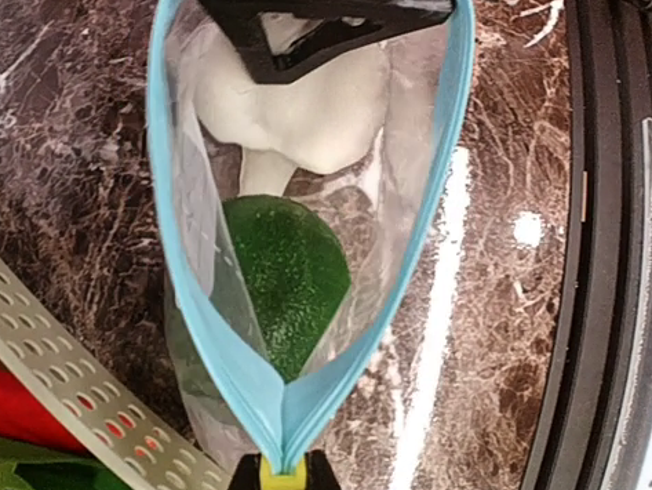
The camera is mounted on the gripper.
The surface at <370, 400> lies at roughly 217mm from the camera.
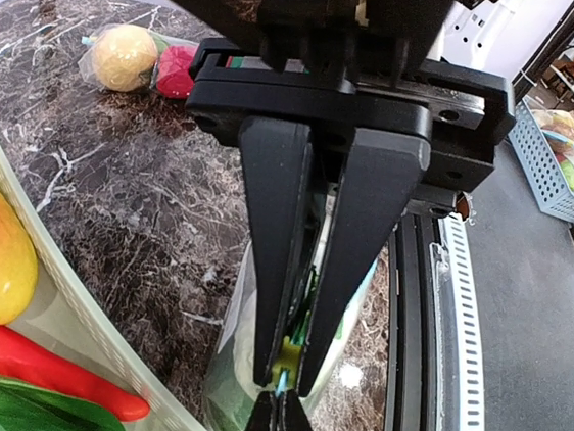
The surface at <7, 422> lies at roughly 118mm from the camera.
